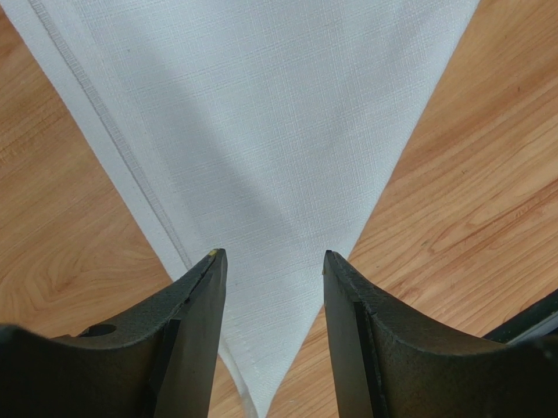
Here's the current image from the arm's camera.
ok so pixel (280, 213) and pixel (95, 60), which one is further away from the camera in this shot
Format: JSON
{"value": "pixel (280, 213)"}
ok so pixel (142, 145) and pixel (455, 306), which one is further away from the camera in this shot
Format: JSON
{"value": "pixel (455, 306)"}
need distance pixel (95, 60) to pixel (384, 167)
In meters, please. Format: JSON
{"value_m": 0.136}
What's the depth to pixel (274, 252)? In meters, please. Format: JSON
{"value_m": 0.189}
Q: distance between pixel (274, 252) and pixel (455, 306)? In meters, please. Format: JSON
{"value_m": 0.115}
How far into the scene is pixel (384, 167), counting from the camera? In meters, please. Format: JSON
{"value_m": 0.185}
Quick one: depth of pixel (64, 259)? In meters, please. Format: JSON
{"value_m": 0.174}
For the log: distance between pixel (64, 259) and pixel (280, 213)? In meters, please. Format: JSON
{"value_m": 0.103}
